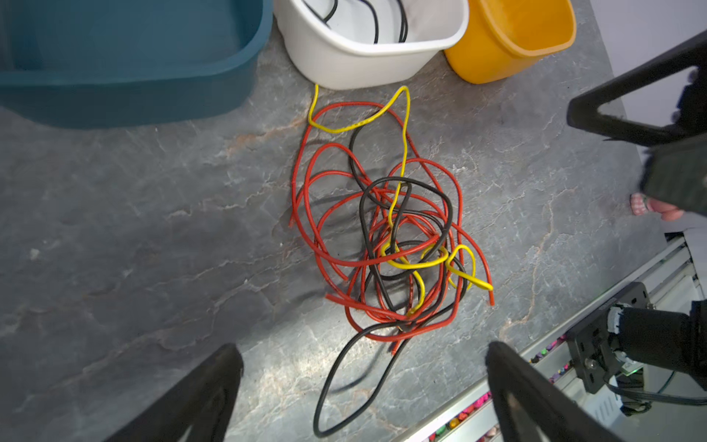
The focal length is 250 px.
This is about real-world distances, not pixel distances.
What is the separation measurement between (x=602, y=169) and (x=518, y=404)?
0.479 meters

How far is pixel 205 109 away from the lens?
0.165 m

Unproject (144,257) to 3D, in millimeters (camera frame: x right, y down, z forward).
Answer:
(-137, 24, 159)

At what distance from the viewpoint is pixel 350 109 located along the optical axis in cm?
23.3

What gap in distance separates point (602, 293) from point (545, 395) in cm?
40.1

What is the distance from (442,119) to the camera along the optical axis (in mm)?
276

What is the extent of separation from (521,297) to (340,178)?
240 millimetres

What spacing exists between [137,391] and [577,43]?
692 mm

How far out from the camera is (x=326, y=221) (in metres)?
0.208

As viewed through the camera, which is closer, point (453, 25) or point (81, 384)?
point (81, 384)

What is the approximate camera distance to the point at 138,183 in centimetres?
16.3

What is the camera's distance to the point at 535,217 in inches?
12.26

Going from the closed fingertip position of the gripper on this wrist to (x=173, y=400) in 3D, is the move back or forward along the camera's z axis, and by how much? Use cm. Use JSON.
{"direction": "back", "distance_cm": 2.8}

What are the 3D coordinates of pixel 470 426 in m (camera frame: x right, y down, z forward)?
(0.106, 0.185, 0.235)

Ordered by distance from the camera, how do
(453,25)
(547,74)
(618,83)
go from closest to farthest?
(618,83)
(453,25)
(547,74)

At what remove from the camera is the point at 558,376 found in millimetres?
291

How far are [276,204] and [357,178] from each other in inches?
2.77

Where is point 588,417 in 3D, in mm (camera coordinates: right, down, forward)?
(58, 47, 62)

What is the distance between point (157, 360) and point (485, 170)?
0.332 meters

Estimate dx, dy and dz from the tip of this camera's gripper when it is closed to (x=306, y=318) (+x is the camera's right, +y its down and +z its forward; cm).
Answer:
(-3.8, 2.1, 9.6)

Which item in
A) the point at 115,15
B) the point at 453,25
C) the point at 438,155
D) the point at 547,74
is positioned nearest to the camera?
the point at 115,15

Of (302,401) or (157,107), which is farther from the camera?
(302,401)

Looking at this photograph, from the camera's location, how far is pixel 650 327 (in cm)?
28.9

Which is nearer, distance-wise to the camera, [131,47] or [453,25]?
[131,47]

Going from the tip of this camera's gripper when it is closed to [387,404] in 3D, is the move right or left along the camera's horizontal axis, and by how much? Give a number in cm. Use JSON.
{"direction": "right", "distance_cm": 2.5}

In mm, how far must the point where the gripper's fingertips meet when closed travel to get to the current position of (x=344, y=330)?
112

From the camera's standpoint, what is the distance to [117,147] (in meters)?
0.162
